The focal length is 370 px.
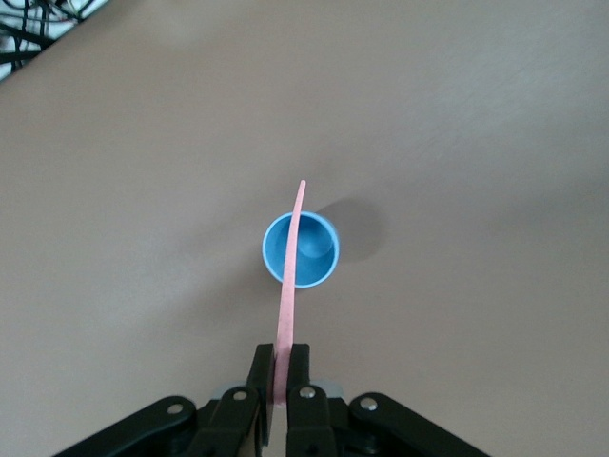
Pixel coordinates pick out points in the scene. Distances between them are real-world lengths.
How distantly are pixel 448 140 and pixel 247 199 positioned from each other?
0.26 meters

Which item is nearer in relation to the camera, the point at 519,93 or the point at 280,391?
the point at 280,391

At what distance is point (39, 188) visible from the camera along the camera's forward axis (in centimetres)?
55.2

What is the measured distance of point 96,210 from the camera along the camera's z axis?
53.8cm

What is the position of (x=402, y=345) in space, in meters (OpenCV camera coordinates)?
(0.123, 0.149, 0.475)

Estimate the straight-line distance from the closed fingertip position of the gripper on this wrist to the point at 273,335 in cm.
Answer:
35.4

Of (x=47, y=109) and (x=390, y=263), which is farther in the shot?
(x=47, y=109)

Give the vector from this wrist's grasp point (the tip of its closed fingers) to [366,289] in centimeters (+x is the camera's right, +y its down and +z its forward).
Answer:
(8.9, 1.8, 31.4)

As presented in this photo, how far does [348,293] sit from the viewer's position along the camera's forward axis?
0.48 metres

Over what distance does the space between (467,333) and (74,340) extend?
0.57 metres

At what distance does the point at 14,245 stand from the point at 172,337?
0.29 meters

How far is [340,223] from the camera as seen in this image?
476 millimetres

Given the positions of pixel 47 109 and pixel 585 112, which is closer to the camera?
pixel 585 112

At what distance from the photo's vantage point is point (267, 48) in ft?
1.55

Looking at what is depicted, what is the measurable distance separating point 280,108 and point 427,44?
19.4 centimetres

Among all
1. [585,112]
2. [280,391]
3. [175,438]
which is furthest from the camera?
[585,112]

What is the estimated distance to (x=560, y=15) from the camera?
41.0 centimetres

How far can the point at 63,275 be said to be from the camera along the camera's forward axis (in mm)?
559

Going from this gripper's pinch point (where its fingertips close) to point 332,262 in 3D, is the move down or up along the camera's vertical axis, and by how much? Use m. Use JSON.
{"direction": "up", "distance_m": 0.026}

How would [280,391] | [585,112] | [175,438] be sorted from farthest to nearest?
[585,112]
[280,391]
[175,438]

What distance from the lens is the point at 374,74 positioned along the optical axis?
452mm

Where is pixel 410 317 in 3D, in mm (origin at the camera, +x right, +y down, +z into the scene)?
(133, 112, 470)

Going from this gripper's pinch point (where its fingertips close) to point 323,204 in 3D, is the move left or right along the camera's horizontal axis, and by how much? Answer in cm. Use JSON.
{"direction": "right", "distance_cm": 3.2}

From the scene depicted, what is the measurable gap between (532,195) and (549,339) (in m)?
0.18

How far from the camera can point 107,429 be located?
0.328 ft

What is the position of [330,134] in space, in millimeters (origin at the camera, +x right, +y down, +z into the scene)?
(30, -121, 468)

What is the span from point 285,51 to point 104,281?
0.42 metres
